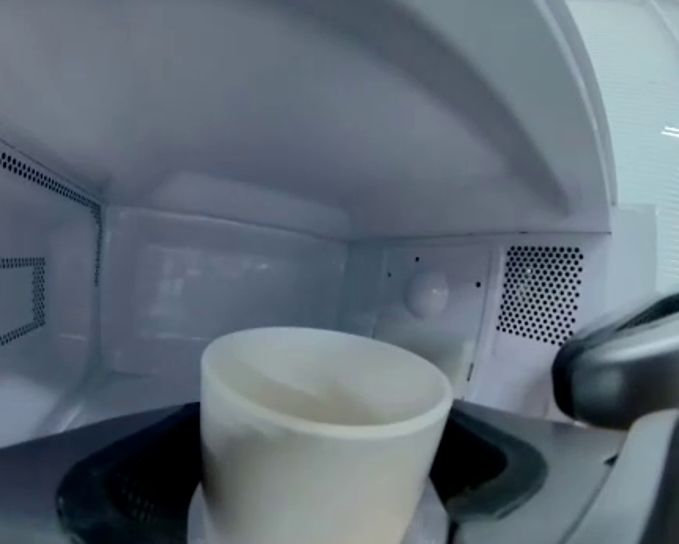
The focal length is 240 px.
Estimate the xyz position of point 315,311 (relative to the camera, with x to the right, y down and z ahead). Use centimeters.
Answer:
(-2.9, 4.9, 29.1)

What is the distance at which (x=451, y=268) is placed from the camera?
18.4cm

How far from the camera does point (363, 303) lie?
26.9cm

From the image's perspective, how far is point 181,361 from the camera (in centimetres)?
21.5

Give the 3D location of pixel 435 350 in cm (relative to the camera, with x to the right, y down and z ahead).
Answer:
(8.0, 6.4, 18.4)

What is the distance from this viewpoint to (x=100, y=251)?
0.537 feet

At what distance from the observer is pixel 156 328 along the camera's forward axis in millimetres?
205

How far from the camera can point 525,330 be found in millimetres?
131

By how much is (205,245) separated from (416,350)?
0.756 ft

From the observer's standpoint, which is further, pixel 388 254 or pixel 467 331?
pixel 388 254

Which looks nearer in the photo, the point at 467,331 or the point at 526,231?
the point at 526,231

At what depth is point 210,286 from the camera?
231mm

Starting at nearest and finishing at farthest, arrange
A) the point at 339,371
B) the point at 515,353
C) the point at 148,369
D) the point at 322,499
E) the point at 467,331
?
1. the point at 322,499
2. the point at 339,371
3. the point at 515,353
4. the point at 467,331
5. the point at 148,369

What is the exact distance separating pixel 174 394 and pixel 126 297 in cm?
11.1

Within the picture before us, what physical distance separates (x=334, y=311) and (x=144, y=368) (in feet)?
0.768

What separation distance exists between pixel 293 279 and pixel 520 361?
22.9 centimetres

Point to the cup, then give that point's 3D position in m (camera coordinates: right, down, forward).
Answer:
[322, 472], at (-0.004, 0.055, 0.053)

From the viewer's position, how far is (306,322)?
285mm
